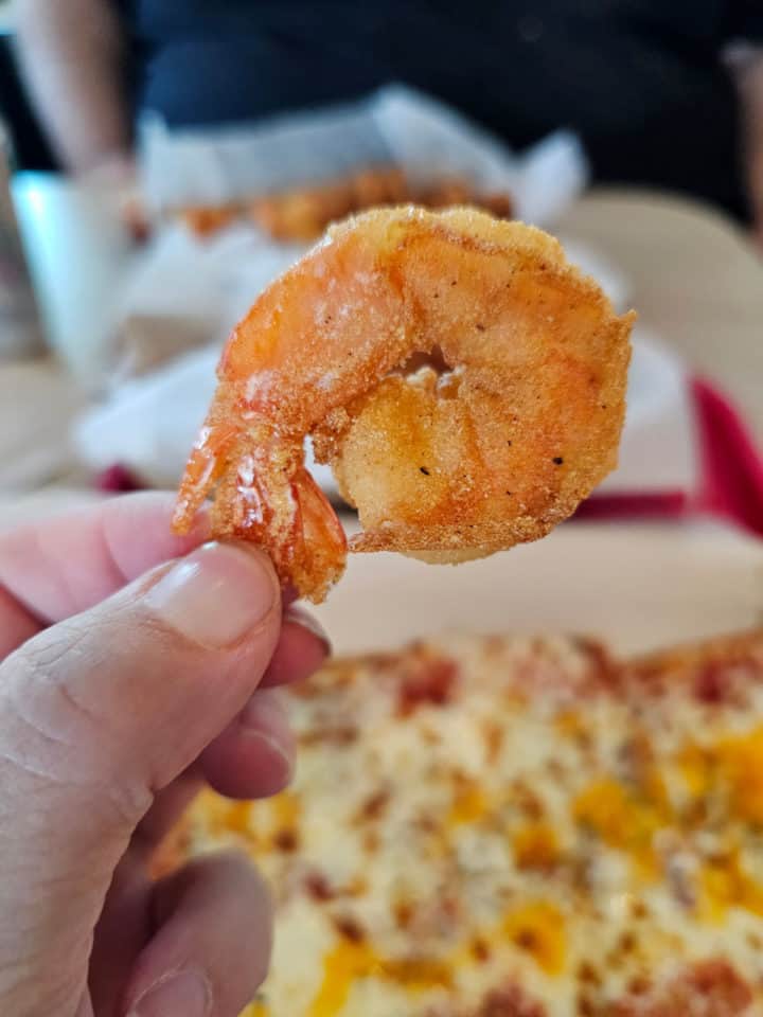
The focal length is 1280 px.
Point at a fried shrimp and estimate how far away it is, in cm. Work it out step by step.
Pixel: (404, 420)
Edges: (181, 489), (633, 315)
Size in pixels = √((633 - 181)² + (489 - 315)²) = 484 px
Physical size ≈ 5.4 cm
Distance = focal length · physical size / size in pixels = 1280 · 5.4 / 484 = 14.3 cm
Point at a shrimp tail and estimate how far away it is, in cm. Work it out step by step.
Pixel: (264, 503)
Edges: (198, 442), (340, 573)
Size in pixels = √((340 - 198)² + (573 - 442)²) = 193 px
Physical size ≈ 2.3 cm
Distance = focal length · physical size / size in pixels = 1280 · 2.3 / 193 = 15.3 cm
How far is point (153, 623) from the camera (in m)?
0.15
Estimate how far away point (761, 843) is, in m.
0.23
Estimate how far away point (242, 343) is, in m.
0.14
